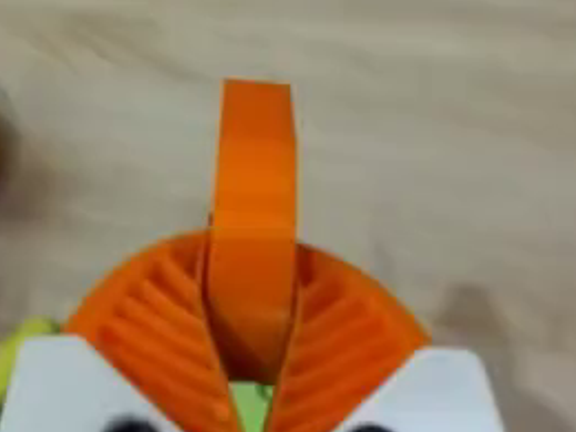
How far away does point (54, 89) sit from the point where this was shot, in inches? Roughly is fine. Around 26 inches
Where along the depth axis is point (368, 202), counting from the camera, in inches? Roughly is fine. Around 22 inches
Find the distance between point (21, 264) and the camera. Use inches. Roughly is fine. Around 24 inches
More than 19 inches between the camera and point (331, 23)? Yes
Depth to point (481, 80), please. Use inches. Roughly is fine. Around 22 inches
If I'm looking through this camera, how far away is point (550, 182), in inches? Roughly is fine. Around 21 inches
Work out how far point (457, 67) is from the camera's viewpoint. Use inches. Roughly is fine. Around 23 inches
